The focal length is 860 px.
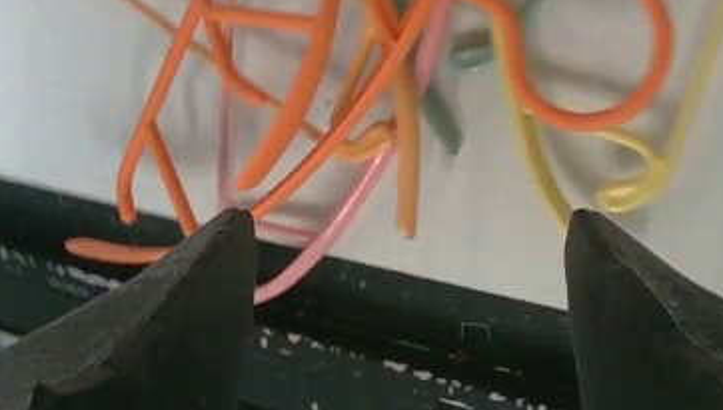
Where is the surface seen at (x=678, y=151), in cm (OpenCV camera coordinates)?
(11.7, -2.0, 31.1)

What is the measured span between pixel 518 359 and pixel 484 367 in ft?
0.051

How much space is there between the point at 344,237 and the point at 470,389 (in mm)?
85

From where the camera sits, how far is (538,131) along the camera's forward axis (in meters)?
0.326

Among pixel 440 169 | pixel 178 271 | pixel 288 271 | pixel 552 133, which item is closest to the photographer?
pixel 178 271

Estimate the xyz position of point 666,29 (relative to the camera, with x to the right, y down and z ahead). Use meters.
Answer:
(0.097, -0.056, 0.264)

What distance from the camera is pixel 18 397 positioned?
7.5 centimetres

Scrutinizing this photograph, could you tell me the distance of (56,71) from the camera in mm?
454

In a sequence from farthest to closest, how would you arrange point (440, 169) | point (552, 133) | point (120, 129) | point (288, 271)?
point (120, 129)
point (288, 271)
point (440, 169)
point (552, 133)

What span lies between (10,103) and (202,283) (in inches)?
15.81

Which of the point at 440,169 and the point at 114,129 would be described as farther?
the point at 114,129

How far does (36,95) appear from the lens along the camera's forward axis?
465 mm

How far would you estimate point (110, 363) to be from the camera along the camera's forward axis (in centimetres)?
8.6

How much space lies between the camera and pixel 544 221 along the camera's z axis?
1.122 feet

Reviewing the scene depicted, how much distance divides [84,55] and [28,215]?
102 mm

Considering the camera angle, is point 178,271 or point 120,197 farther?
point 120,197

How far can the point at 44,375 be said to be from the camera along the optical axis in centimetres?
8.2

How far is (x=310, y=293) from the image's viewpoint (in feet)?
1.363

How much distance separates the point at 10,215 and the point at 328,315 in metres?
0.202

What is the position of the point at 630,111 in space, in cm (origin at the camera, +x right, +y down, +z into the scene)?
(8.8, -3.1, 27.4)

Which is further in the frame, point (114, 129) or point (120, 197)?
point (114, 129)

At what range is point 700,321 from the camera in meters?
0.094

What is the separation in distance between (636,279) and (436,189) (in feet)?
0.841
